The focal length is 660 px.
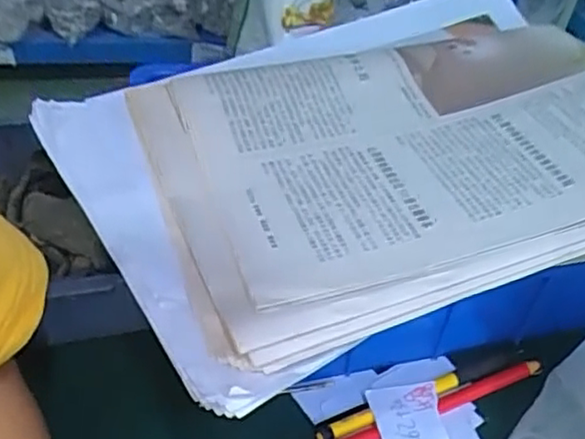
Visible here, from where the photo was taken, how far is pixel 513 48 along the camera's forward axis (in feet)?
1.464

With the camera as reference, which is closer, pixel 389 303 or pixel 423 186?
pixel 389 303

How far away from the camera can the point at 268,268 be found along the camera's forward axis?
0.938 ft

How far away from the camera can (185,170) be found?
14.36 inches

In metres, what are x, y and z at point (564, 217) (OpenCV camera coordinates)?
(0.124, -0.001, 0.290)

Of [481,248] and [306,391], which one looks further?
[306,391]

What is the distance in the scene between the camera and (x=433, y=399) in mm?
352

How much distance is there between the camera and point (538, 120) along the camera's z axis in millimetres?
348

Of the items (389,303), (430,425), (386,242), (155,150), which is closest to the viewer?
(389,303)

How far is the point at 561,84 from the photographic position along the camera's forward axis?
371mm

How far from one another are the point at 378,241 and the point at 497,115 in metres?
0.116

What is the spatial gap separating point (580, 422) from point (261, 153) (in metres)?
0.227

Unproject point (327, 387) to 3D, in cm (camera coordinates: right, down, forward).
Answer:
(2.0, 9.6, 37.0)

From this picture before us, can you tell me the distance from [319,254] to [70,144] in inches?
6.54

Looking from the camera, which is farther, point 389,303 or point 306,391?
point 306,391

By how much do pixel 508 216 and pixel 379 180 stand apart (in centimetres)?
6.8

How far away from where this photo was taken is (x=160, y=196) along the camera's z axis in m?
0.343

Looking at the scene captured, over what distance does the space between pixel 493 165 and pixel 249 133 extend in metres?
0.138

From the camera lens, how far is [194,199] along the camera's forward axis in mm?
343

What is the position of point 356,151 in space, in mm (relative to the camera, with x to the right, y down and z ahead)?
(35, -36, 357)

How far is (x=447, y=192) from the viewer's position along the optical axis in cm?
32.4

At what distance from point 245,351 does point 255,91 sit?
0.201 meters

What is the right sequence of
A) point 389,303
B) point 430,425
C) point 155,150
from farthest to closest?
1. point 155,150
2. point 430,425
3. point 389,303
